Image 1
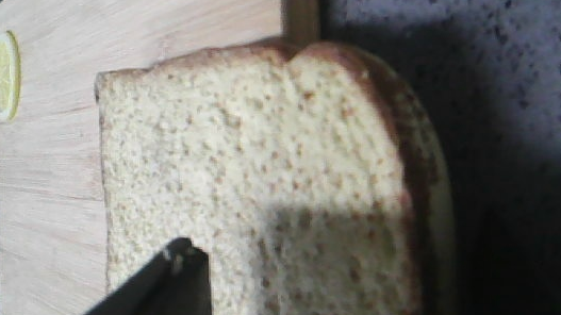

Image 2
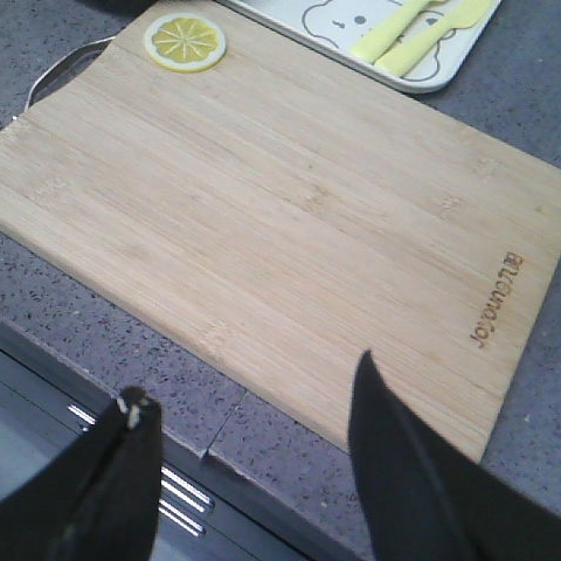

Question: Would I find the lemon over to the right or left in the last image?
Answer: left

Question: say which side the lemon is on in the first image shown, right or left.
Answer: left

